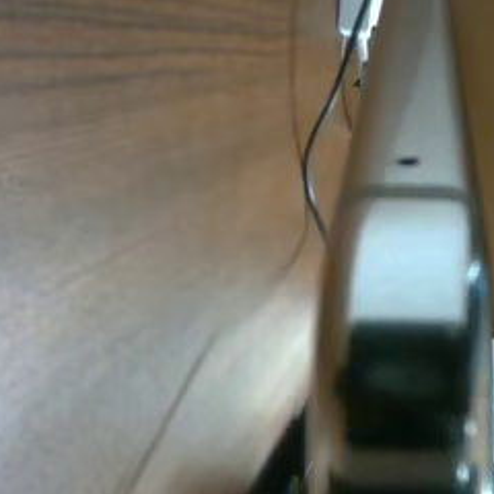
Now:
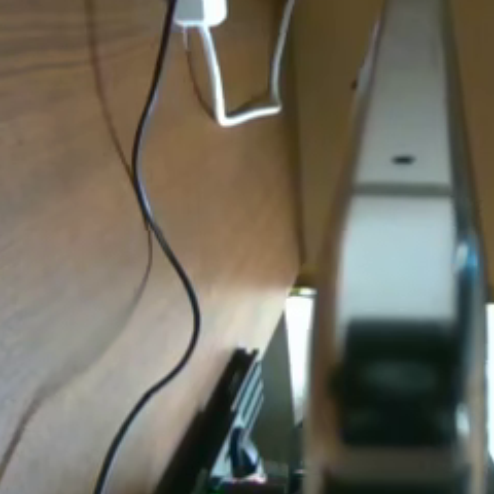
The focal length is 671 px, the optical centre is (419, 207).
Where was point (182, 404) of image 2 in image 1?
[284, 406]
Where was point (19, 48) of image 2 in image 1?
[228, 29]
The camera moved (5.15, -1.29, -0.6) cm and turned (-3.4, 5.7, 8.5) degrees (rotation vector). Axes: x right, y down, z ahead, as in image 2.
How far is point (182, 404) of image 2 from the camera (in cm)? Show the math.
In image 1: (284, 406)
Lens distortion: small
Corrected for the turn = (284, 406) rotated by (3.4, -5.7, -8.5) degrees = (245, 390)
Parallax in x = 245 - 182 = 63 px
Pixels from centre = 245 - 419 = -174 px
Depth = (focal length · move right - pixels from centre · move ahead) / parallax = (671 · 5.15 - (-174) · (-0.6)) / 63 = (3455.65 - 104.4) / 63 = 3351.25 / 63 = 53.2 cm
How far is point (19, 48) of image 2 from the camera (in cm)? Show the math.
In image 1: (228, 29)
Lens distortion: small
Corrected for the turn = (228, 29) rotated by (3.4, -5.7, -8.5) degrees = (121, 16)
Parallax in x = 121 - 19 = 102 px
Pixels from centre = 121 - 419 = -298 px
Depth = (focal length · move right - pixels from centre · move ahead) / parallax = (671 · 5.15 - (-298) · (-0.6)) / 102 = (3455.65 - 178.8) / 102 = 3276.85 / 102 = 32.1 cm
